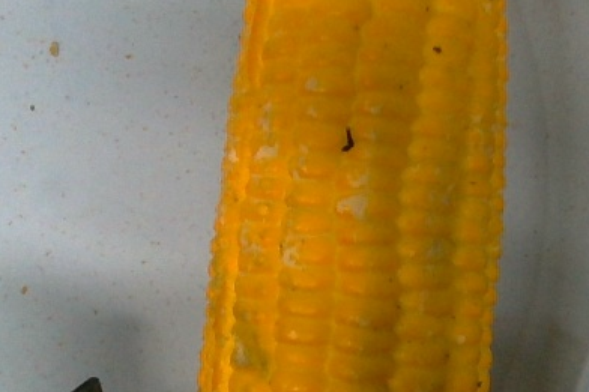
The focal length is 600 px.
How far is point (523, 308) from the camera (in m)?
0.119
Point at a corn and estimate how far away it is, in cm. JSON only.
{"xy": [344, 365], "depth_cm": 8.2}
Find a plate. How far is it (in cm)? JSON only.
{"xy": [21, 56], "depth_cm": 12.6}
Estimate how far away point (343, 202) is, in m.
0.082
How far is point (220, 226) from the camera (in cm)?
9.5
